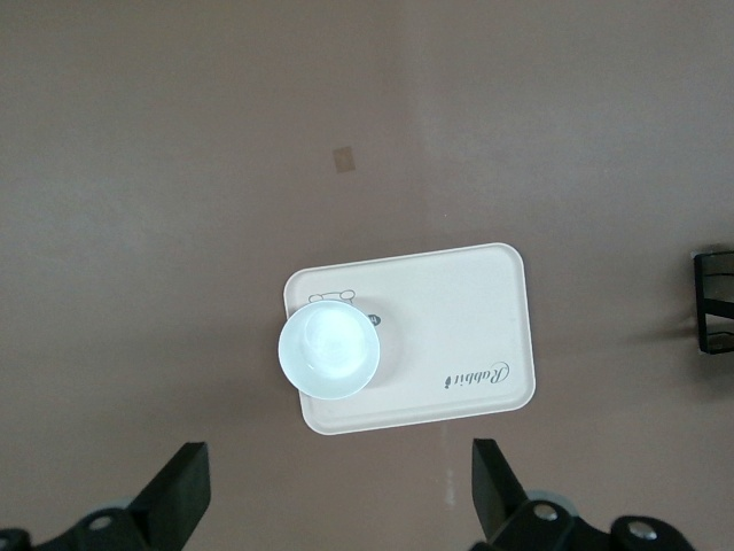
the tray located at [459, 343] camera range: 576 mm.
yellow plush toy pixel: Can't see any yellow plush toy.
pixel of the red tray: No red tray in this image.
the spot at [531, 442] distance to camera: 589 mm.
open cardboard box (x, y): Not in this picture.
